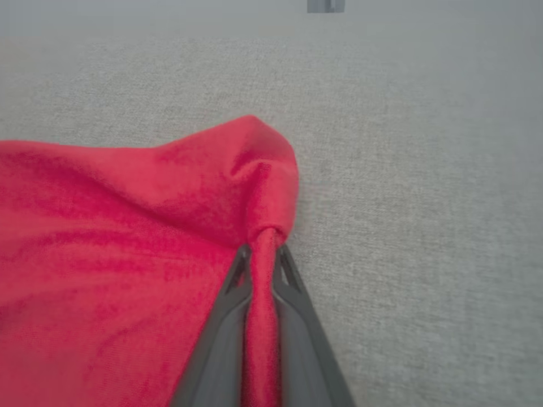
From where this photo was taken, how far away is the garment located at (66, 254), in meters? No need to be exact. 0.11 meters
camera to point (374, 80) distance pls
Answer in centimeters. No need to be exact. 18 centimeters
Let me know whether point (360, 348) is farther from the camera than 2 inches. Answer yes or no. yes
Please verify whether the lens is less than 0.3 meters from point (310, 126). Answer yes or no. yes
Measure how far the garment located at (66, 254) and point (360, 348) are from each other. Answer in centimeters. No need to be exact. 12 centimeters
